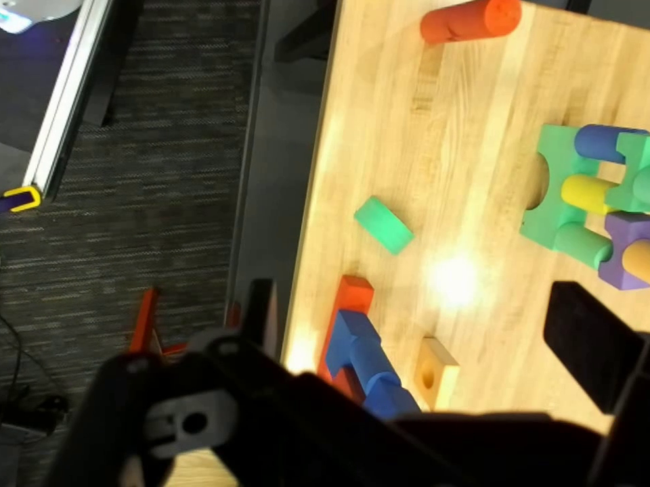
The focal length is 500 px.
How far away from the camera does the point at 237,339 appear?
115mm

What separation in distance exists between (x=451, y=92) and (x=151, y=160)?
1.097 meters

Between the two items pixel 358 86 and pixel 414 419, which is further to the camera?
pixel 358 86

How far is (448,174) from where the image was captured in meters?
0.652

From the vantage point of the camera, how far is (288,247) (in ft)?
5.431

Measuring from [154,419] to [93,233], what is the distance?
1.563m

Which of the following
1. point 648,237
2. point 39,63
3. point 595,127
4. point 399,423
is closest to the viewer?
point 399,423

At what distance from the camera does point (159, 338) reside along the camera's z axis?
5.388 feet

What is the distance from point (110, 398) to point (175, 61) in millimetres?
1485

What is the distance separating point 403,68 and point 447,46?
6.1cm

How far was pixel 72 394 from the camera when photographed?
1.631 meters

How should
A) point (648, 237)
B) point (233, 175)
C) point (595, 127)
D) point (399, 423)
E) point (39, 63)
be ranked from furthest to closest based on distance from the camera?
point (233, 175)
point (39, 63)
point (595, 127)
point (648, 237)
point (399, 423)

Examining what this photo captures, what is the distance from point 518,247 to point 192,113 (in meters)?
1.085

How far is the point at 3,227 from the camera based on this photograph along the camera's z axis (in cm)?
144.4

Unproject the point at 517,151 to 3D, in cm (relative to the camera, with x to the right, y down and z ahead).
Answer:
(25.7, -12.3, 66.4)

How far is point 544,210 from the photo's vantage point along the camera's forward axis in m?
0.645

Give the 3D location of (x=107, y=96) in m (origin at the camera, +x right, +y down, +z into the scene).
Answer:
(-0.598, -0.405, 1.361)

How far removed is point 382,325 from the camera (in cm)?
69.7

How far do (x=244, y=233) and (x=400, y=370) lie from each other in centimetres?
98.1

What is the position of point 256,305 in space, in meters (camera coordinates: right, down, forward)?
(-0.019, 0.017, 0.136)

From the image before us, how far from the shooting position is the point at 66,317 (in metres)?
1.554

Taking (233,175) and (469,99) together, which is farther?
(233,175)

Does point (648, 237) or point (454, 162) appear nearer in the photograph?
point (648, 237)
